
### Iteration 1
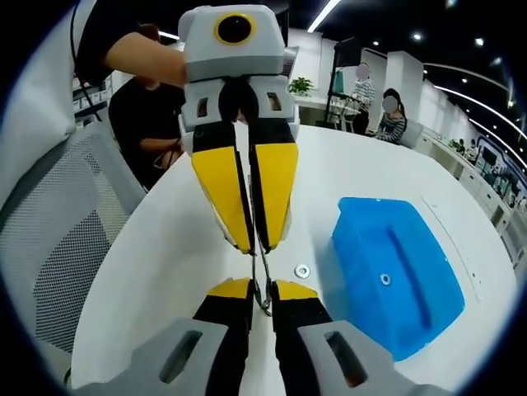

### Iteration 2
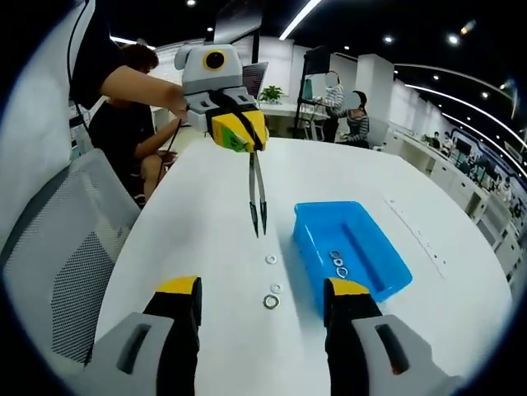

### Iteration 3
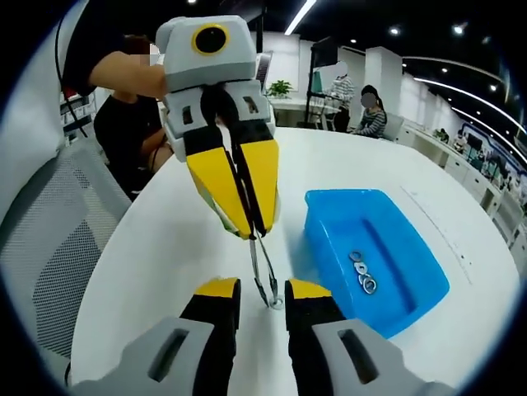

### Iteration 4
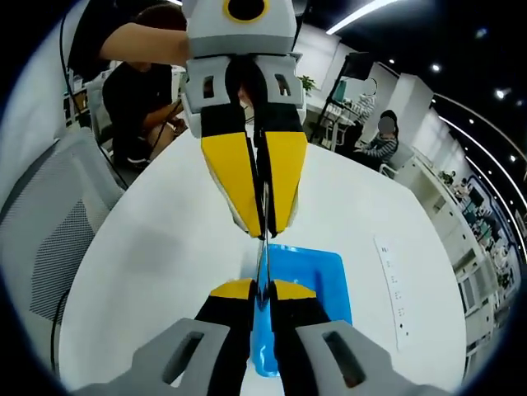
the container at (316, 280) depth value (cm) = 25
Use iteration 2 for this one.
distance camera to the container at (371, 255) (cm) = 22
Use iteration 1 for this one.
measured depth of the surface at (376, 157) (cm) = 44
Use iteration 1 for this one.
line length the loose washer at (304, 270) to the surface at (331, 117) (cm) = 225
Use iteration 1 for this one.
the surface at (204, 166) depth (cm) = 7
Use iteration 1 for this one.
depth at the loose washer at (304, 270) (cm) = 16
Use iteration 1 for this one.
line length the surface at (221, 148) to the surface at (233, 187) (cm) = 2
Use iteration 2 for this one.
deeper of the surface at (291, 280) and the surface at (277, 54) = surface at (277, 54)
